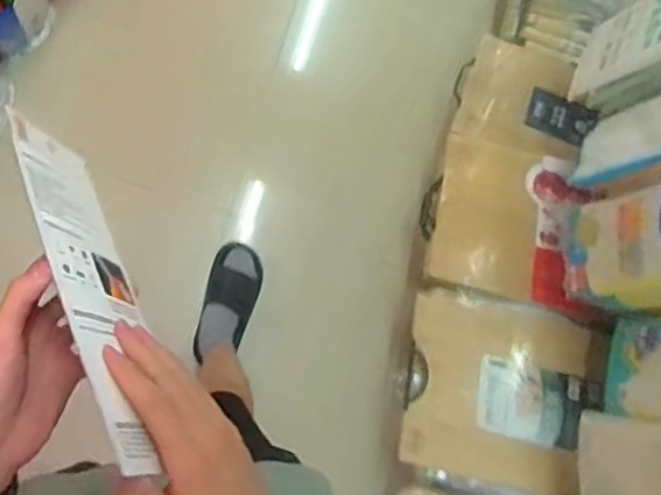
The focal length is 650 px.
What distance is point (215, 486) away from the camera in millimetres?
402

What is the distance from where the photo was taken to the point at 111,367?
398 millimetres

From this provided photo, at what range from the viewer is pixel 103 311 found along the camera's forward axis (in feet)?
1.395

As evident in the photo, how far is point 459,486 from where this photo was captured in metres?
1.359

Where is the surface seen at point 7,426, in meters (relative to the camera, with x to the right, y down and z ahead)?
(-0.208, 0.115, 0.402)

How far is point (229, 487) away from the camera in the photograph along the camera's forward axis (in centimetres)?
41.0

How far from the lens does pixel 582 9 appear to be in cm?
161.2

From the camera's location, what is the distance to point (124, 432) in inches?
14.89

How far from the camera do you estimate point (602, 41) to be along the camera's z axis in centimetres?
131.2

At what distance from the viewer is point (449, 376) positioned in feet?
5.349
